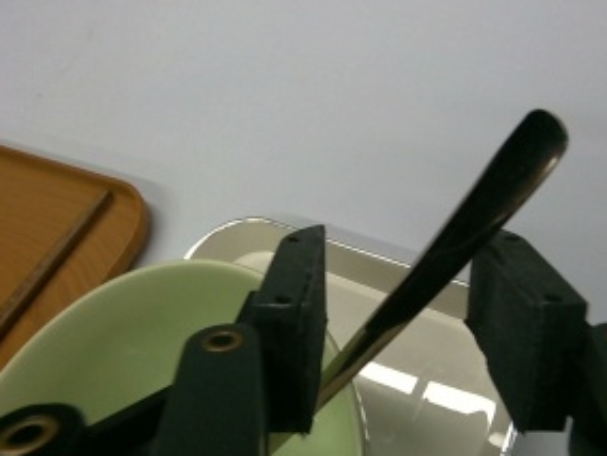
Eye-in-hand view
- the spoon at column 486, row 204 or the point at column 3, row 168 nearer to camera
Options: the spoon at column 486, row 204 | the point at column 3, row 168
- the spoon at column 486, row 204
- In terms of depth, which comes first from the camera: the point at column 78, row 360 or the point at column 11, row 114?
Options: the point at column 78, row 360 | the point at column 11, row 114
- the point at column 78, row 360
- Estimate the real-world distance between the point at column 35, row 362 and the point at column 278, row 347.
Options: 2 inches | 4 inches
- 4 inches
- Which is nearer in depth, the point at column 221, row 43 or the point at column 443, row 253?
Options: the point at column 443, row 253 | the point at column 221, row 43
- the point at column 443, row 253
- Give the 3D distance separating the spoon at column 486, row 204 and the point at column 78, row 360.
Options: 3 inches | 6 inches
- 6 inches
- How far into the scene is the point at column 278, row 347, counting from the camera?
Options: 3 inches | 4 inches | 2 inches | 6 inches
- 3 inches
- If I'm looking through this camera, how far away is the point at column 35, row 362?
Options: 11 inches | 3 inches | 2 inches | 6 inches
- 6 inches
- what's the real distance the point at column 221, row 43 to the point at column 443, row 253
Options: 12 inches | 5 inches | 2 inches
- 12 inches
